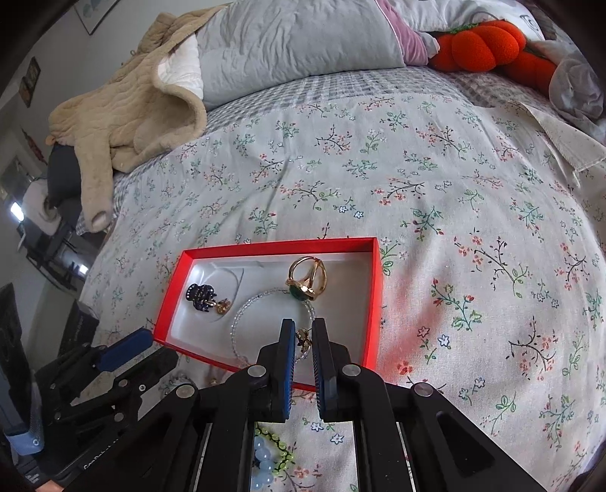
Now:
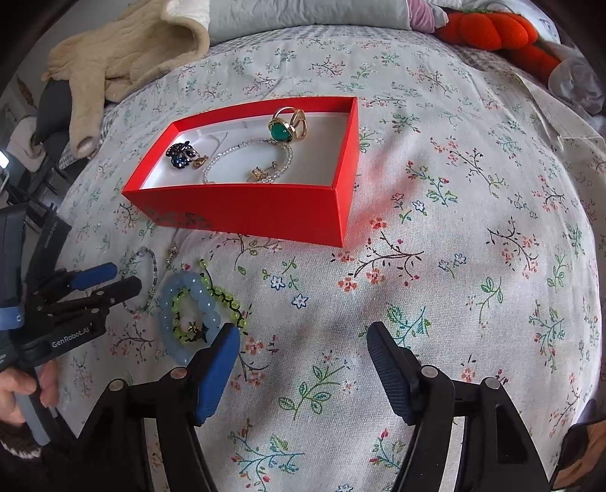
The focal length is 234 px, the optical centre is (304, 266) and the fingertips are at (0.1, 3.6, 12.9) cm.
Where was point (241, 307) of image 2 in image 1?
[287, 444]
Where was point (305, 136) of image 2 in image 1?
[326, 287]
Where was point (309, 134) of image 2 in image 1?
[330, 283]
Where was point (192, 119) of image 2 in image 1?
[203, 250]
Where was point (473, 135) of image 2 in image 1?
[496, 218]
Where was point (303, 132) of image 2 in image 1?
[323, 285]
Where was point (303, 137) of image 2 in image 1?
[324, 289]
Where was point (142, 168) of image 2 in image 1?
[165, 308]
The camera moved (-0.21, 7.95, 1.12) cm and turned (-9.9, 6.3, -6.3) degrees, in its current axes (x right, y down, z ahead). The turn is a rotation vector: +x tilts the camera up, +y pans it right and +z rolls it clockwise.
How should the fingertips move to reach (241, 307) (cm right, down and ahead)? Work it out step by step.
In image 1: (287, 444)
Lens distortion: too large to triangulate
Depth by eye ≈ 14.7 cm
Right of the camera ≈ -4.1 cm
Down from the camera ≈ 2.7 cm
Offset = (right, down, depth) − fingertips = (-4.1, 2.7, 14.7) − (0.1, 3.6, 12.9) = (-4.2, -0.9, 1.8) cm
Between the fingers? no
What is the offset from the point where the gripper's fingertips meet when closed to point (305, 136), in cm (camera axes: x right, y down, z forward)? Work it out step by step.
In image 1: (326, 287)
Lens distortion: too large to triangulate
Depth by eye ≈ 14.2 cm
Right of the camera ≈ 0.1 cm
Down from the camera ≈ -8.9 cm
Offset = (right, down, depth) − fingertips = (0.1, -8.9, 14.2) − (0.1, 3.6, 12.9) = (0.0, -12.5, 1.3) cm
Between the fingers? no
